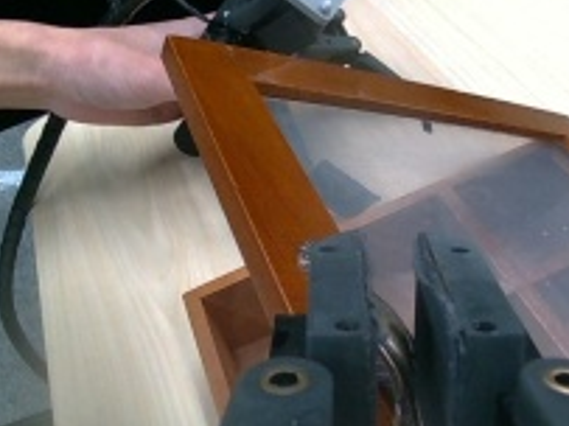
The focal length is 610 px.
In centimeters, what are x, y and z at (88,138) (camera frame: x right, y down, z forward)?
(-14.4, -5.4, 46.1)

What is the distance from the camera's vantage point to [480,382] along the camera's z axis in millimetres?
74

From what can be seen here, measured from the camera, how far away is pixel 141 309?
338 mm

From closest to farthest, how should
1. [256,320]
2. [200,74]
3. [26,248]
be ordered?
[200,74]
[256,320]
[26,248]

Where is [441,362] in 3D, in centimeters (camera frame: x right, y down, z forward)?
(2.2, 2.1, 8.1)

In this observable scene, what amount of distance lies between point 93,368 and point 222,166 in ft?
0.60

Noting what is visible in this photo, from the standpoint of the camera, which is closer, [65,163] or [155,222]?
[155,222]

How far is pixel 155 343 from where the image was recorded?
321 mm

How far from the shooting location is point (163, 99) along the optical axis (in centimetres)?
33.0

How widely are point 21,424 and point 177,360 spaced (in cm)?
22.8

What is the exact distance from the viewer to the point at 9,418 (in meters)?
1.09

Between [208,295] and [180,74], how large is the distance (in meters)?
0.10

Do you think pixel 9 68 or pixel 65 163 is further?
pixel 65 163

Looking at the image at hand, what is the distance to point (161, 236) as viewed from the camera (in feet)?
1.23

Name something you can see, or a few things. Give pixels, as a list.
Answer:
- ornate metal clasp [405, 396]

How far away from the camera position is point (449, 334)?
0.08 metres

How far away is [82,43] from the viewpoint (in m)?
0.33

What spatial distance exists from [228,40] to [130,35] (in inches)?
2.36
